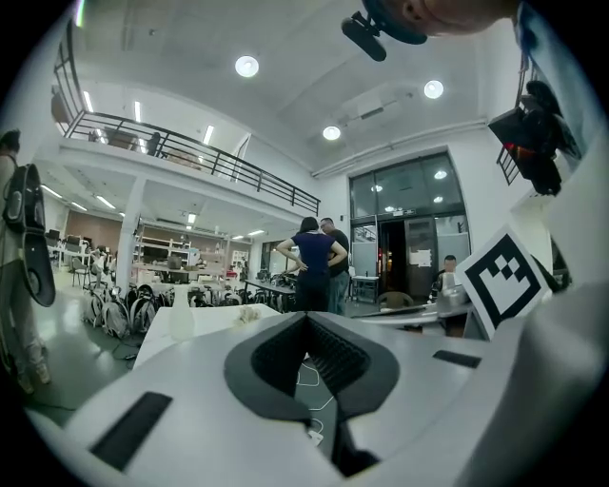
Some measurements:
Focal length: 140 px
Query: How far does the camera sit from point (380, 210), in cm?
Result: 420.1 cm
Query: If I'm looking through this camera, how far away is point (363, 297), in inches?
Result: 162.3 in
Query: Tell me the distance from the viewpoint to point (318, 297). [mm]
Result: 1307 mm
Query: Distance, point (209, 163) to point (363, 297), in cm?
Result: 572.7 cm
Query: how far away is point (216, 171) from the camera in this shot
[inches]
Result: 123.2 in
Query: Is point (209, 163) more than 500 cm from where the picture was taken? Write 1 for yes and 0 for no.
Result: 0
